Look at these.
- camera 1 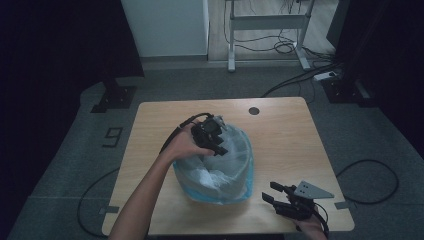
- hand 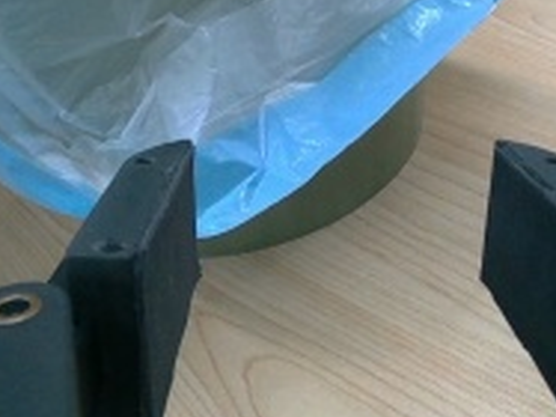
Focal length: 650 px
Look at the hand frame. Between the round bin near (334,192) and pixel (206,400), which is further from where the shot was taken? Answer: the round bin near (334,192)
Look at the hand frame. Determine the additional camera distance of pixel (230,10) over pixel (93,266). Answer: 9.6 cm
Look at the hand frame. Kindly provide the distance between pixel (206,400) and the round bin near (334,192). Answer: 8.4 cm
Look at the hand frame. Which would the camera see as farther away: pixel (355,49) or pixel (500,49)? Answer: pixel (500,49)
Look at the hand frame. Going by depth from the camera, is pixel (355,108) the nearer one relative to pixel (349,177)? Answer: yep
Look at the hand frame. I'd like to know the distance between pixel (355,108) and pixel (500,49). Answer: 16.6 cm
